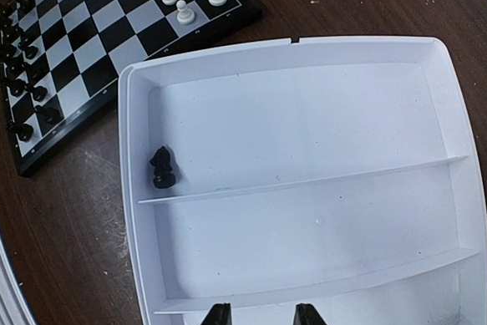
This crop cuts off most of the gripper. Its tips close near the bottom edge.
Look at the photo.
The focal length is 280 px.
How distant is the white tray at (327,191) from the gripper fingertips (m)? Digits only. 0.138
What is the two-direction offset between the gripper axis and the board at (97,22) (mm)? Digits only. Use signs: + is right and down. -165, -129
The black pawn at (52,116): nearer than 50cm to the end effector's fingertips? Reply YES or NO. YES.
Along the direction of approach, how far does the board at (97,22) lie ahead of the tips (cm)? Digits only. 20.6
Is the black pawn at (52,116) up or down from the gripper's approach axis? up
